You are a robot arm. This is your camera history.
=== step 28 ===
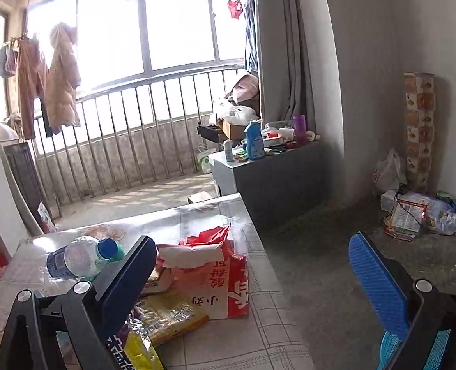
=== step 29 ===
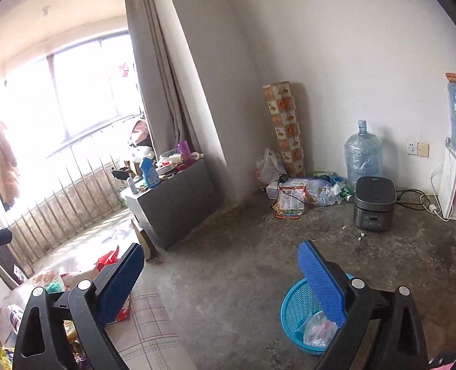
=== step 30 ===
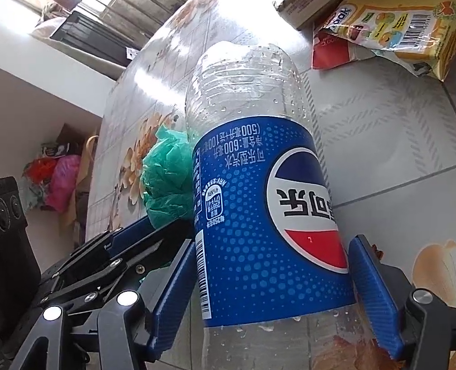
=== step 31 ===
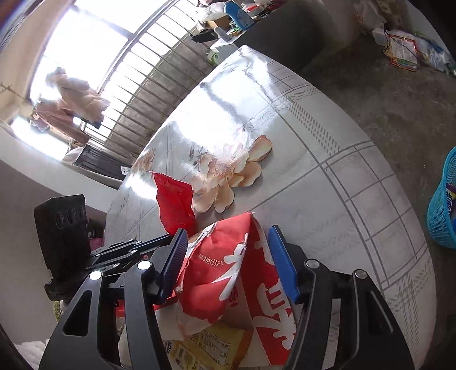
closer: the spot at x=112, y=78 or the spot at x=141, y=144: the spot at x=112, y=78
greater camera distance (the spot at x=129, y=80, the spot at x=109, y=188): the spot at x=129, y=80
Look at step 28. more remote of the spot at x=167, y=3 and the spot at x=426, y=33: the spot at x=167, y=3
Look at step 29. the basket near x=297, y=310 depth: 18.0 inches
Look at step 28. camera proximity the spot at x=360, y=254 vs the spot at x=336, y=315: the spot at x=360, y=254
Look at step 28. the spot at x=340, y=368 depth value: 19.8 inches
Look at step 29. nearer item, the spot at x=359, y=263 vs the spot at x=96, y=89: the spot at x=359, y=263
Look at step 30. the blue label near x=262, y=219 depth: 3.8 inches
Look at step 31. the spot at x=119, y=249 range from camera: 6.9 inches
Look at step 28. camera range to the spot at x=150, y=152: 94.6 inches
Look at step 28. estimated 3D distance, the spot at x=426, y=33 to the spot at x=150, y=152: 102.0 inches
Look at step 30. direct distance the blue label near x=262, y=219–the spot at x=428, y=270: 3.3 inches
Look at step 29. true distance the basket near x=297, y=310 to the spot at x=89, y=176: 96.3 inches
